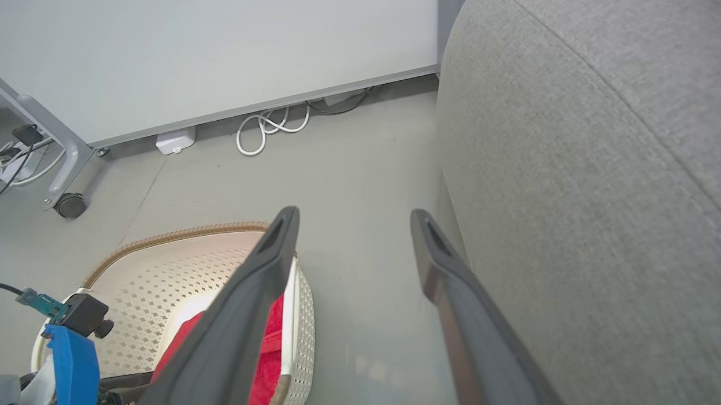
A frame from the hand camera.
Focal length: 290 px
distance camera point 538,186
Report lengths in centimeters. 16.2
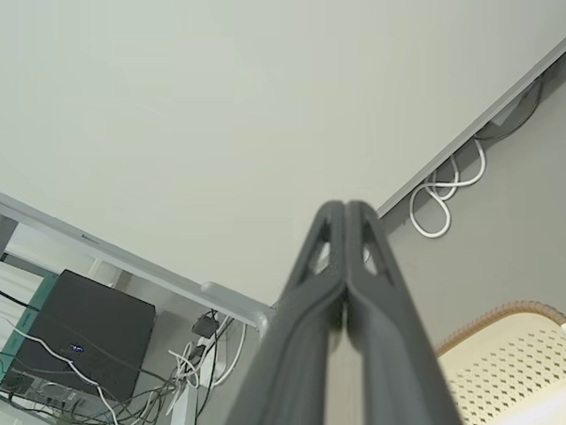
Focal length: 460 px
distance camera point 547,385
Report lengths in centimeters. 50.5
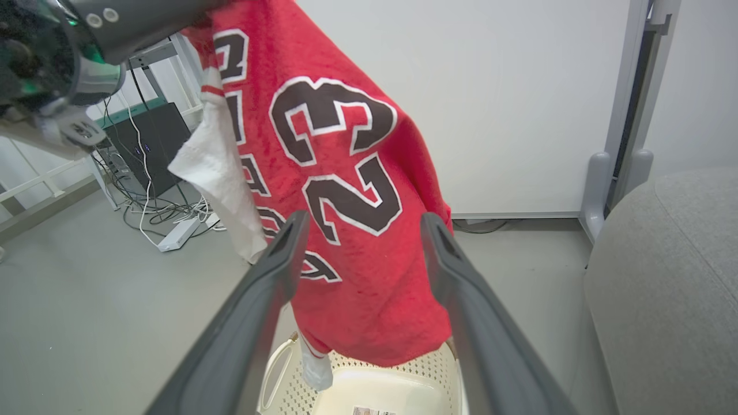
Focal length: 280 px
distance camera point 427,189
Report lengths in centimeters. 16.2
